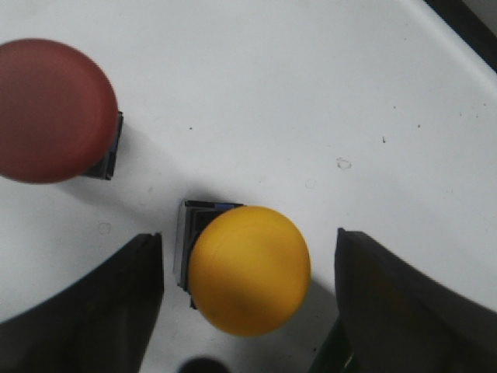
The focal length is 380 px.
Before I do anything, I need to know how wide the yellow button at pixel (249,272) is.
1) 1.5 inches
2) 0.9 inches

1

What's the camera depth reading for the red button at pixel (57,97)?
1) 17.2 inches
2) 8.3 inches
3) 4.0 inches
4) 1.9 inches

3

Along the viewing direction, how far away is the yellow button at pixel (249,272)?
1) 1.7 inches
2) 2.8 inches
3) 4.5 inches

3

